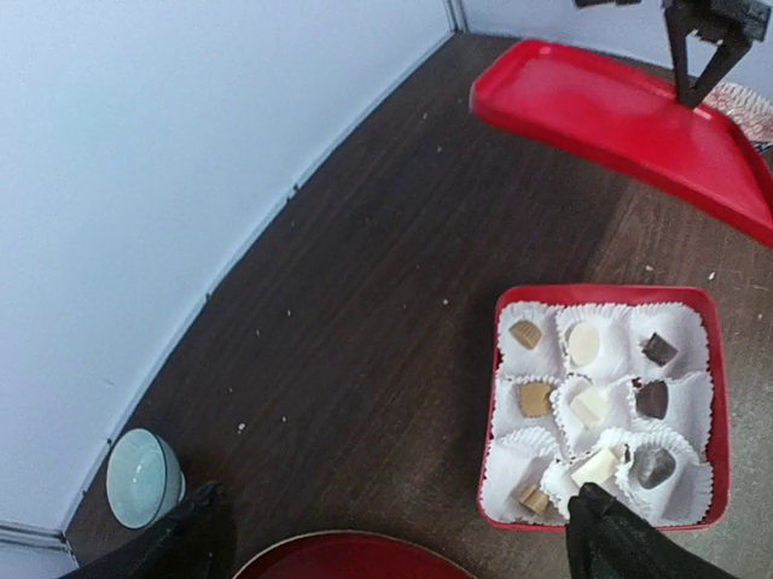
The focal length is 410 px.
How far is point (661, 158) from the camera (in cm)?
18.7
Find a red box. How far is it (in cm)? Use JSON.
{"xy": [575, 294], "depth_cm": 31.5}
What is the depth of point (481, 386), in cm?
34.6
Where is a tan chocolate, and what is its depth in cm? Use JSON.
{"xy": [524, 331], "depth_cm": 34.0}
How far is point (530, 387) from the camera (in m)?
0.313
